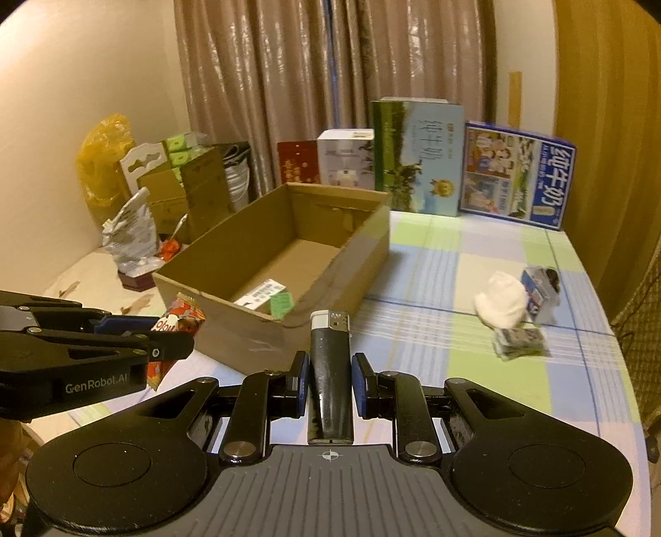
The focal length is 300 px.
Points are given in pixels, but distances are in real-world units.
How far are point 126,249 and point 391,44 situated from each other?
1.528 metres

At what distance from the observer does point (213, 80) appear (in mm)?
1510

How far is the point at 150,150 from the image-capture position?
1320 millimetres

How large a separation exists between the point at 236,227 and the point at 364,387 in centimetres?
43.8

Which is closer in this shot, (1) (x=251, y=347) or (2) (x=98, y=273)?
(1) (x=251, y=347)

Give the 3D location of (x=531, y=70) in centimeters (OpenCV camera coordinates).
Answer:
(61.7, -66.2, 61.6)

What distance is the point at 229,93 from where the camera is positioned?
5.022ft

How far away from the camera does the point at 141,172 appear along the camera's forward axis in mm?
1263

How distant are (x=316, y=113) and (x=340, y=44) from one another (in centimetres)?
41.4

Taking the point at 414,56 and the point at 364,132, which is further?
the point at 414,56

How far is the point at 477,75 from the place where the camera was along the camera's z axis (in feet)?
3.588

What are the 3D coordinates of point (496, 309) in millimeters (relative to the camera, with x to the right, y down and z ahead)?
(246, 34, 410)

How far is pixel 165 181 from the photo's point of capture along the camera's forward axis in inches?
43.98

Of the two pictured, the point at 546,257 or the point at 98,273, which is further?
the point at 98,273

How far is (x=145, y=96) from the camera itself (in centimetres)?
140.4

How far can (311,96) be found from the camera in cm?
140.9

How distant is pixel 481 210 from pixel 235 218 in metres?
0.568

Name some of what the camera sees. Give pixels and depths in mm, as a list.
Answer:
- black lighter (331, 372): 127 mm
- small blue carton (539, 295): 384 mm
- white cloth ball (501, 306): 406 mm
- folded wrapper (519, 343): 353 mm
